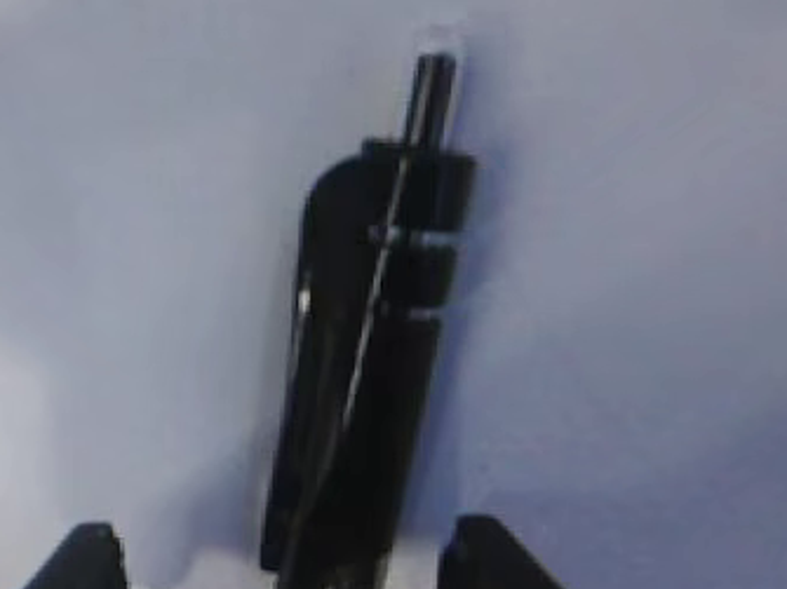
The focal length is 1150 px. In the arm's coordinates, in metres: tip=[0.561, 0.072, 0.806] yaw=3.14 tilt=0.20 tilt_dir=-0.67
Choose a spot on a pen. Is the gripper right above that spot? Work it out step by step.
Pen: pixel (348, 498)
Where the gripper would land: (273, 551)
Error right in the image ≈ 0.008 m
Error up in the image ≈ 0.006 m
Image right, in the arm's axes = (cos(yaw), sin(yaw)) = (cos(3.14), sin(3.14)) = (-1.000, 0.002)
Image up, in the arm's axes = (-sin(yaw), cos(yaw)) = (-0.002, -1.000)
Move = error right * image right + error up * image up = 0.008 * (-1.000, 0.002) + 0.006 * (-0.002, -1.000) = (-0.008, -0.006) m
Target = tip + move = (0.561, 0.072) + (-0.008, -0.006) = (0.553, 0.066) m
Distance to move = sqrt((-0.008)^2 + (-0.006)^2) = 0.010 m
Lined up (within 0.02 m)? 0.010 < 0.02, so yes
